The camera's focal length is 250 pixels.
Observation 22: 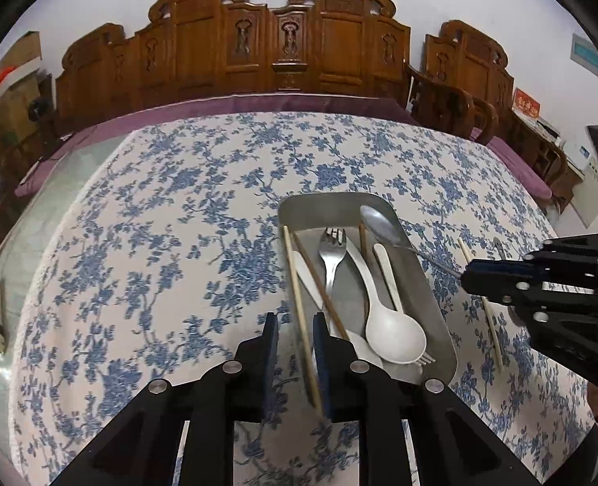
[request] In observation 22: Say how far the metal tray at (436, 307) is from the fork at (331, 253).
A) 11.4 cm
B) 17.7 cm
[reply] A
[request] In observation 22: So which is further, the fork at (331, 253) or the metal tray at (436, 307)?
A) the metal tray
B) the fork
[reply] B
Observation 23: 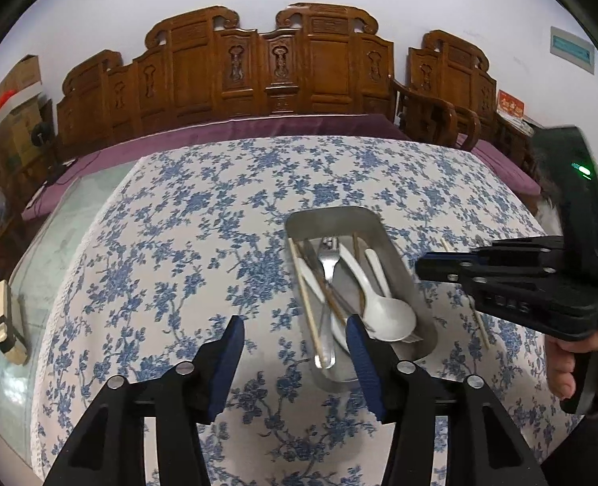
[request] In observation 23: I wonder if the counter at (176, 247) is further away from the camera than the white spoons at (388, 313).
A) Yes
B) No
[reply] A
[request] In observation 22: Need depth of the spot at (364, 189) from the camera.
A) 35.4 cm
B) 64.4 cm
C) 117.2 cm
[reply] A
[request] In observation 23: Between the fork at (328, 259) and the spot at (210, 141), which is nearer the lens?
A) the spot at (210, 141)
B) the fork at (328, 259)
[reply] B
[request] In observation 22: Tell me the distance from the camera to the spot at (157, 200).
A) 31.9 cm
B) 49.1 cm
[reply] A
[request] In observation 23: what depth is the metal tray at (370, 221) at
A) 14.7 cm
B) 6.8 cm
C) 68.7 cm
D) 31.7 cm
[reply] D
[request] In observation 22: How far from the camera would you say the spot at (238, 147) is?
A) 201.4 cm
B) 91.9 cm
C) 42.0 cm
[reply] C
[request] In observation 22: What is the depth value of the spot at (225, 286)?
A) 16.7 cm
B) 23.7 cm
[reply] B
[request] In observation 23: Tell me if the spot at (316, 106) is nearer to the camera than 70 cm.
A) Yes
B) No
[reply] B
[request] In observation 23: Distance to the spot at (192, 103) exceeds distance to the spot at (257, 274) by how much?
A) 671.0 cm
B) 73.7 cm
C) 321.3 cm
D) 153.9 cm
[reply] B
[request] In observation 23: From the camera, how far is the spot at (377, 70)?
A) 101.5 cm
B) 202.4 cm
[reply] A
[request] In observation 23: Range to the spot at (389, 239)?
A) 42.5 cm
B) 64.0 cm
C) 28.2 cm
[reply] C
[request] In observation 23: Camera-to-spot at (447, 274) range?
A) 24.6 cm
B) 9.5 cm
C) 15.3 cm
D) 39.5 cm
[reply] C
